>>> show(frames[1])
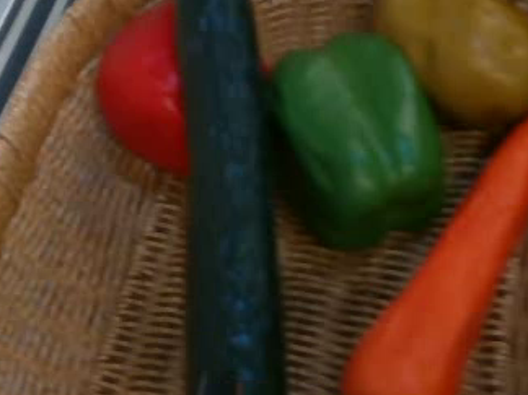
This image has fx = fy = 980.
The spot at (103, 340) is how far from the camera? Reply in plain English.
Roughly 0.431 m.
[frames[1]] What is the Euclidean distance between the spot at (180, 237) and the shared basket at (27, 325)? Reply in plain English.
Roughly 0.081 m.
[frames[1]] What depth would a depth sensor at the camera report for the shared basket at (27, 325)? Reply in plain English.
It's about 0.417 m away.
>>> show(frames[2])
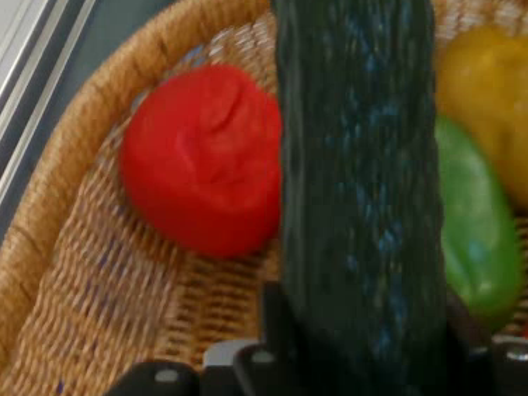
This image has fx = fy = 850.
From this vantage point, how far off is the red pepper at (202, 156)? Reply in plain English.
Approximately 0.329 m.
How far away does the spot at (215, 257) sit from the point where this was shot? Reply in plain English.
Roughly 0.374 m from the viewpoint.
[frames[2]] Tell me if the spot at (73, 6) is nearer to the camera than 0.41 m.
no
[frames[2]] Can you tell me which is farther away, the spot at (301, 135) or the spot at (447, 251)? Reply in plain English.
I'd go with the spot at (447, 251).
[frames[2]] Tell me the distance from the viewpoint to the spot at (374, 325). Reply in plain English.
0.148 m from the camera.
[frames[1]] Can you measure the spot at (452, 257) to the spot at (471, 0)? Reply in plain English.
I get 0.117 m.
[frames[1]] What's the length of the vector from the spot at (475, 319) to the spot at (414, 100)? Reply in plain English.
Somewhere around 0.092 m.
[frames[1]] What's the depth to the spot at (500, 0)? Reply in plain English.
Approximately 0.434 m.
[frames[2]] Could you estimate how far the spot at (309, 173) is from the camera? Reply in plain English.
Roughly 0.149 m from the viewpoint.
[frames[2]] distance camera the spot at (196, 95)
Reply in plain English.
The depth is 0.339 m.
